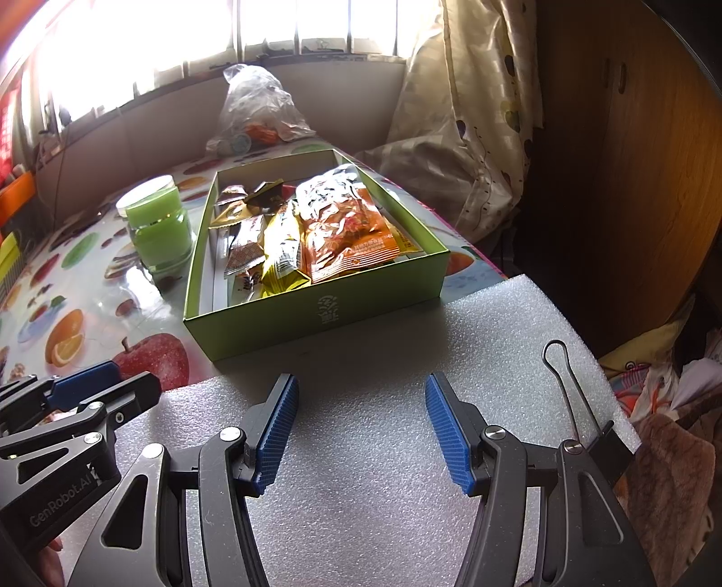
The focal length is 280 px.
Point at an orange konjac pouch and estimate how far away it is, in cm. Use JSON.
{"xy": [349, 235], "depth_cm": 16.5}
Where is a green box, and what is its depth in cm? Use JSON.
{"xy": [261, 323], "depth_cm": 13.5}
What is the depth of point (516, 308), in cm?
15.5
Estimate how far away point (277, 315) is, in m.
0.135
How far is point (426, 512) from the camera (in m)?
0.086
